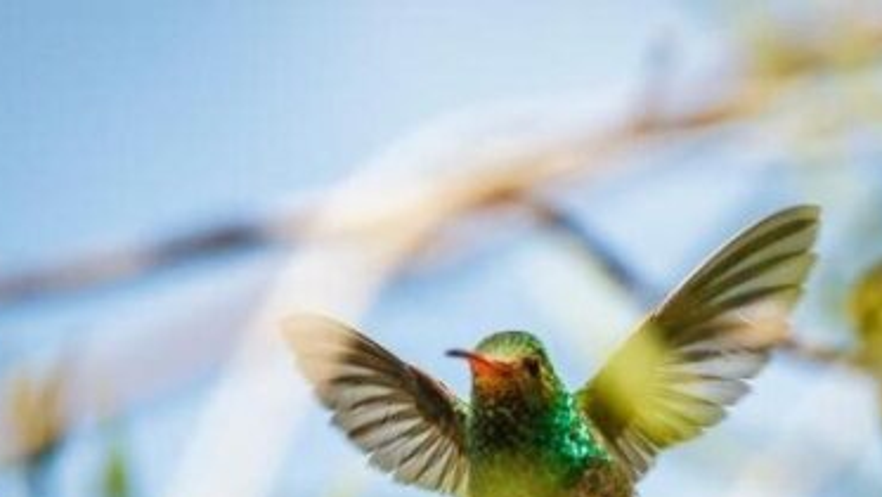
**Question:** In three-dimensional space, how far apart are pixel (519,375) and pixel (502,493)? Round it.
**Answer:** The Euclidean distance from pixel (519,375) to pixel (502,493) measures 2 centimeters.

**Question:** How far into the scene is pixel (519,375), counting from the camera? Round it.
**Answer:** The distance from the camera to pixel (519,375) is 51 centimeters.

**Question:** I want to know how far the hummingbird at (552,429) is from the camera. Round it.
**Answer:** Along the camera's viewing axis, the hummingbird at (552,429) is 50 centimeters out.

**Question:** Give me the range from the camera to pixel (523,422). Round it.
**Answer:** The z-distance from the camera to pixel (523,422) is 50 centimeters.

